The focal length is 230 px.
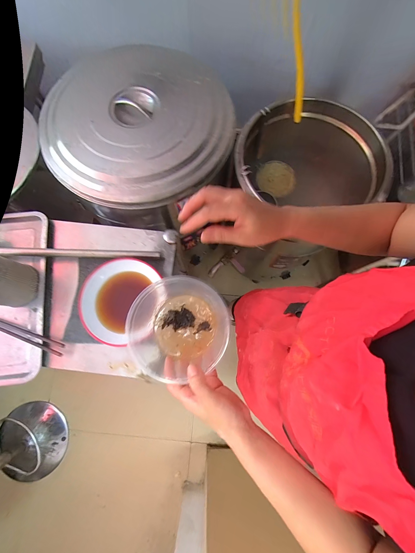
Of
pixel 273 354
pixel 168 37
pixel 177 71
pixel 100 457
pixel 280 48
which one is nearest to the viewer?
pixel 273 354

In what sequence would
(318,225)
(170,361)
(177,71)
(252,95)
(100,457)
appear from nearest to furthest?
(318,225), (170,361), (177,71), (252,95), (100,457)

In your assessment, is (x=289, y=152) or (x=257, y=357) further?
(x=289, y=152)

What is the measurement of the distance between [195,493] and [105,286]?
1141 millimetres

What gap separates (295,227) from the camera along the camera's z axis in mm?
321

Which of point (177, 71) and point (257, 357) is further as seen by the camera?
point (177, 71)

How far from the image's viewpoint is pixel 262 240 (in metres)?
0.315

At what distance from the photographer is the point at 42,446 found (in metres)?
1.130

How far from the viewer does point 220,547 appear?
637 mm

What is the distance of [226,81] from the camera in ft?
3.303

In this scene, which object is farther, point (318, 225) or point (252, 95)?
point (252, 95)

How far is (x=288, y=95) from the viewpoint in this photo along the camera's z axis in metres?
1.018

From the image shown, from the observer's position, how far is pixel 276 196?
34.35 inches

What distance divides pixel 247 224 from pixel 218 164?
37.3 cm

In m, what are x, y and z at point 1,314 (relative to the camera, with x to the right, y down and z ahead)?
(-0.519, 0.095, 0.575)

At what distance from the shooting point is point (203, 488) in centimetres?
110.6

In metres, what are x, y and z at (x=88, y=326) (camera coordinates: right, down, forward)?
(-0.263, 0.111, 0.505)

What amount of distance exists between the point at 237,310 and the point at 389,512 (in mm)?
596

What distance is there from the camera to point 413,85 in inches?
35.49

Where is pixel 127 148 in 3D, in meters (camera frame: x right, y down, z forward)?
(-0.201, -0.321, 0.574)

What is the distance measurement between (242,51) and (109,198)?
30.51 inches

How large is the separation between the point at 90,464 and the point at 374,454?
1.433 metres

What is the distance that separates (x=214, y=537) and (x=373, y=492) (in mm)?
758
